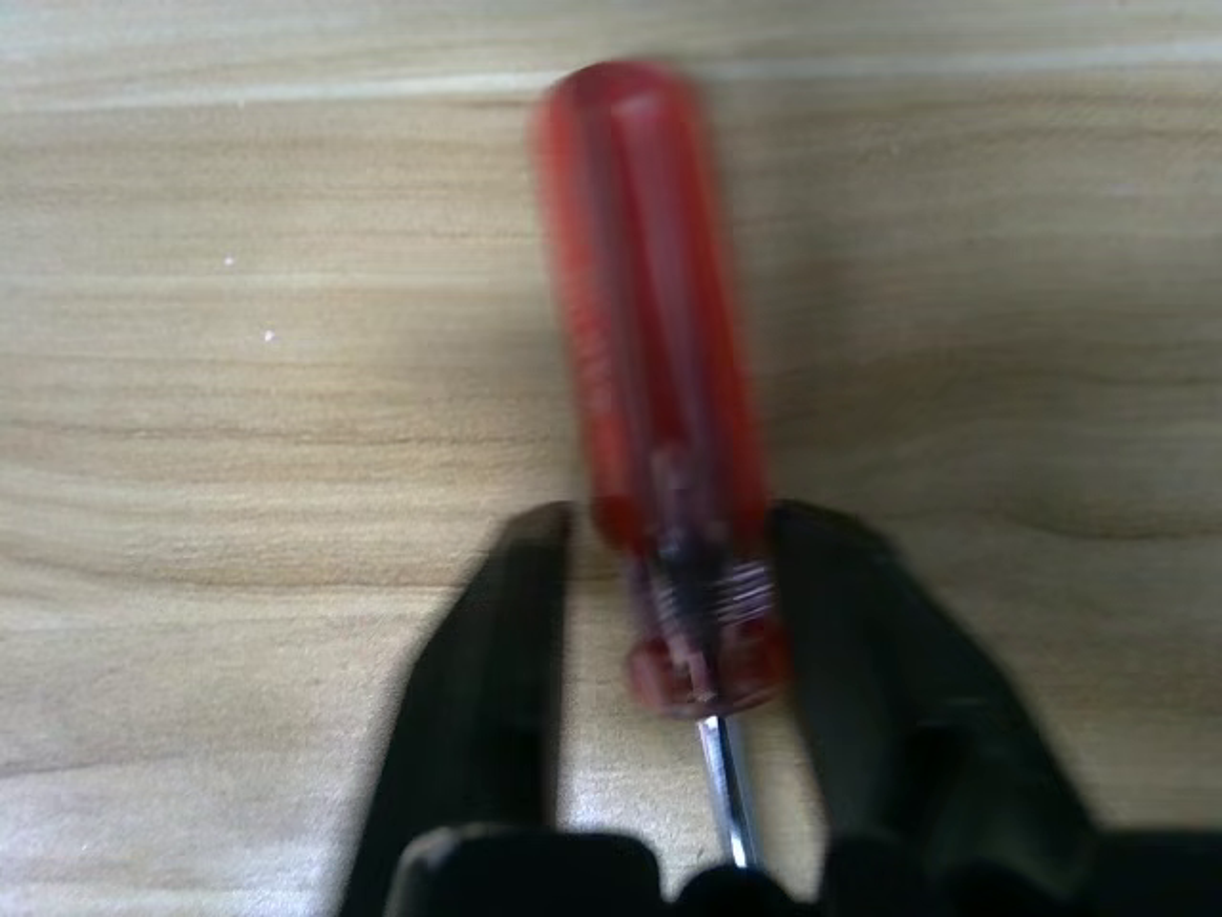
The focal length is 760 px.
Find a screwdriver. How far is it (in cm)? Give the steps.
Position in the image: (638, 266)
Opposite edges: (590, 479), (757, 449)
Size in pixels = √((757 - 590)² + (479 - 449)²) = 170 px
True size ≈ 2.4 cm
Depth = focal length · true size / size in pixels = 760 · 2.4 / 170 = 10.7 cm
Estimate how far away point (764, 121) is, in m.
0.112
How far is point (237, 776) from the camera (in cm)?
11.9
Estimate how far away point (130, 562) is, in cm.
12.2
